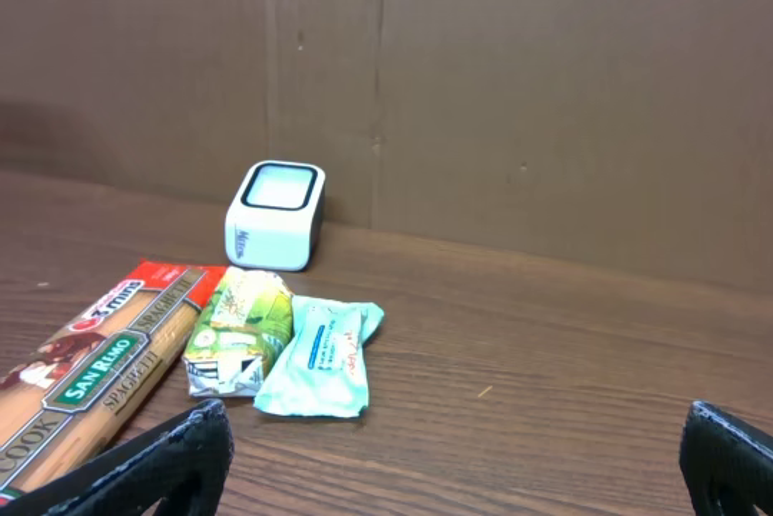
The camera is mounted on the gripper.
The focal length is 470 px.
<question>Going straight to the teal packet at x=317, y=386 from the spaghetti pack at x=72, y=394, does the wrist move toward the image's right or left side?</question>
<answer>Right.</answer>
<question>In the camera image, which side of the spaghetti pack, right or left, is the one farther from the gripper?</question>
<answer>Left.</answer>
